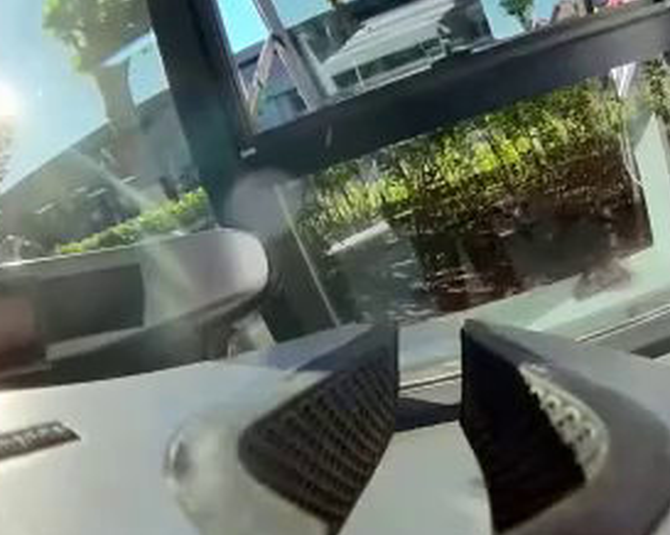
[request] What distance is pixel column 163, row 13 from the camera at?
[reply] It's about 59.7 cm away.
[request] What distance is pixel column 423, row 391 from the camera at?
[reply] It's about 89.9 cm away.
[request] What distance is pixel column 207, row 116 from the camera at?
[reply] It's about 67.1 cm away.
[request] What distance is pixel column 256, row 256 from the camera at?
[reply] It's about 13.6 cm away.
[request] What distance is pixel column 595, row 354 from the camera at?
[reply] It's about 7.8 cm away.
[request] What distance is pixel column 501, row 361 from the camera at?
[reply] It's about 8.6 cm away.
